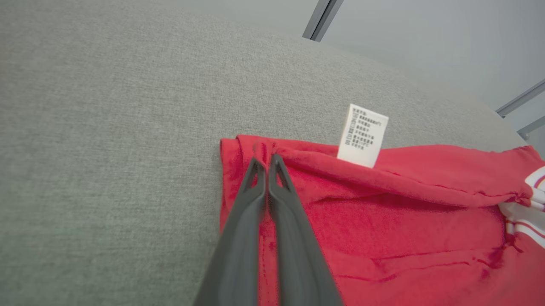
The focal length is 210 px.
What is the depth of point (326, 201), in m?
0.145
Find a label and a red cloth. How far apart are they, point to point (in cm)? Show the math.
Label: at (362, 136), depth: about 12.0 cm
Red cloth: at (404, 220), depth: about 15.9 cm
Gap in the image plane: about 8.0 cm
Depth gap = 15.9 - 12.0 = 3.9 cm
Straight-line distance = sqrt(gap in the image plane^2 + depth gap^2) = sqrt(8.0^2 + 3.9^2) = 8.9 cm
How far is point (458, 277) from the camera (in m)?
0.145
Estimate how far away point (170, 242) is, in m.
0.109
